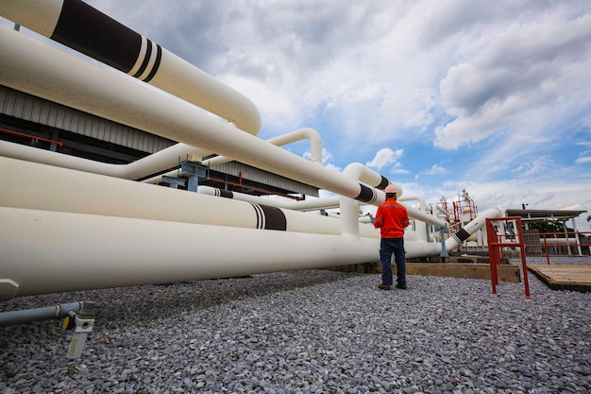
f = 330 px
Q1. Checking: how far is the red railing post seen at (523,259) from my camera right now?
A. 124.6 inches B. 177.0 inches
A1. B.

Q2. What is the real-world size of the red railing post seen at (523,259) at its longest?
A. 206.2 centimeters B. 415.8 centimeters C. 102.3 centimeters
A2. C.

